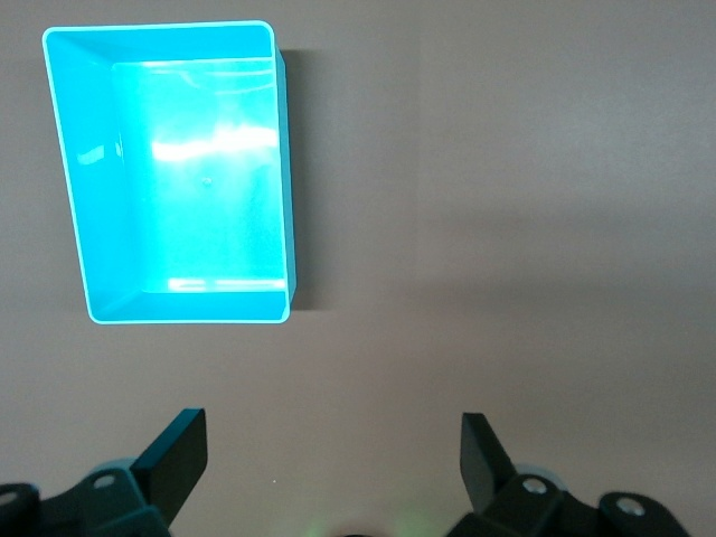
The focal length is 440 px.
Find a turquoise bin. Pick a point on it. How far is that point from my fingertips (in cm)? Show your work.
Where the fingertips would meet: at (334, 437), depth ≈ 16.4 cm
Turquoise bin: at (172, 116), depth ≈ 55.1 cm
Forward = object depth - fingertip depth = 55.1 - 16.4 = 38.7 cm
Right of the fingertips ≈ -23.1 cm
Down from the fingertips ≈ -26.2 cm
Straight-line distance = √(forward² + right² + down²) = √(38.7² + (-23.1)² + (-26.2)²) = 52.1 cm
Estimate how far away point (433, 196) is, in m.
0.565
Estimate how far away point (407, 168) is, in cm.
55.8
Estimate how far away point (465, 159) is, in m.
0.553
